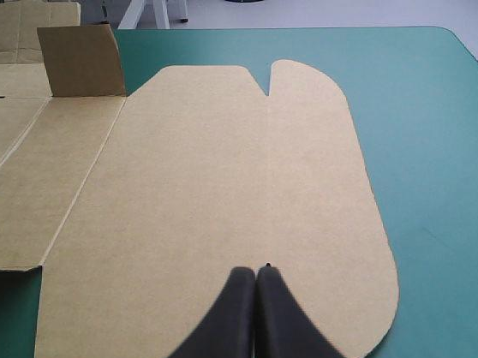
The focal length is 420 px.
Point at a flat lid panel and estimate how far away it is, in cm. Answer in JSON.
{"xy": [226, 189], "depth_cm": 40.8}
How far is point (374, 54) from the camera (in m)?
0.635
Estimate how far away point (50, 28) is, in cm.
47.8
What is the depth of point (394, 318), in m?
0.305
